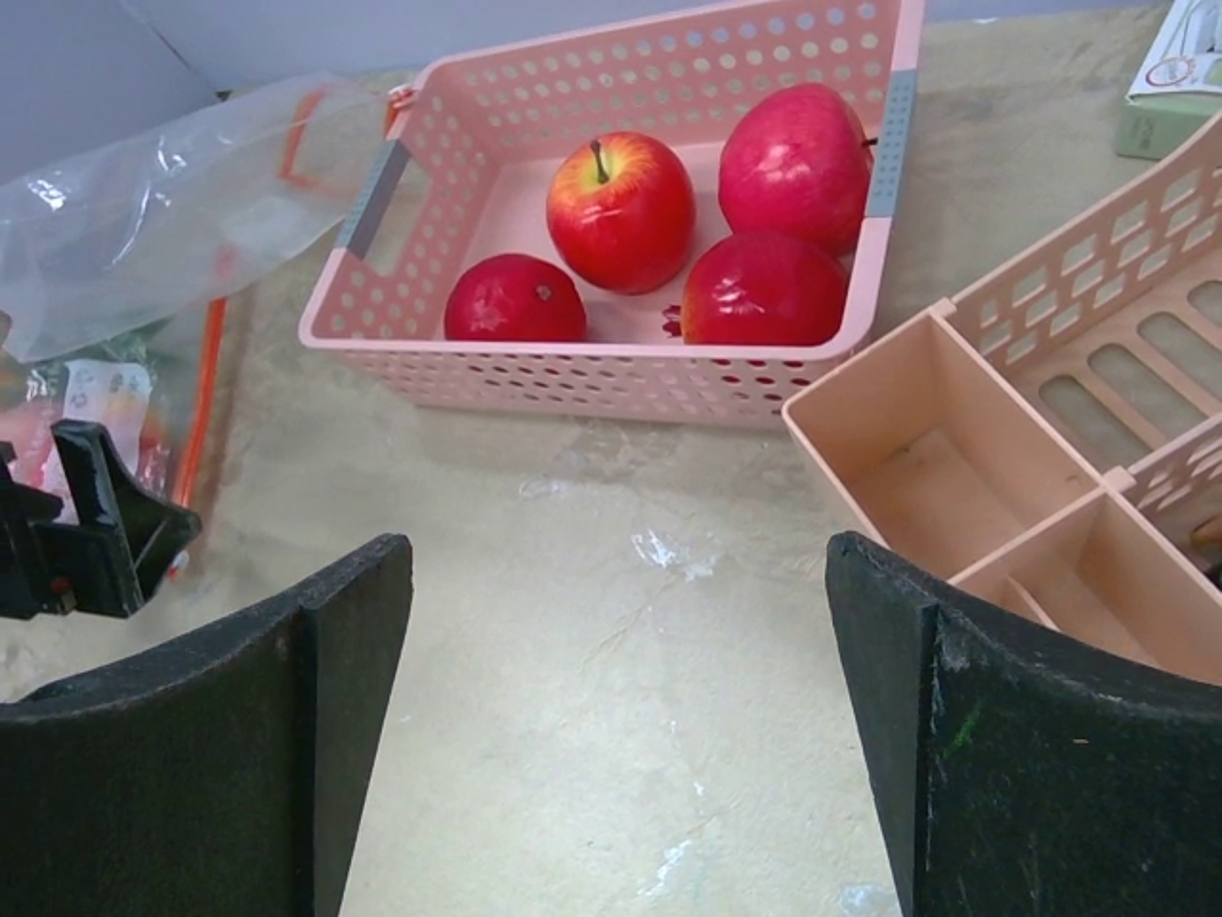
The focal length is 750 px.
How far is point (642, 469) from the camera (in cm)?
38.2
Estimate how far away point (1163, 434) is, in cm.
29.3
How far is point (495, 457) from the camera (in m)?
0.42
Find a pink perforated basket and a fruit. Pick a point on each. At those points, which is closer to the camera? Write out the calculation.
Pink perforated basket: pixel (493, 119), depth ~ 48.7 cm
Fruit: pixel (621, 199), depth ~ 36.9 cm
Comparison: 36.9 < 48.7
Closer to the camera: fruit
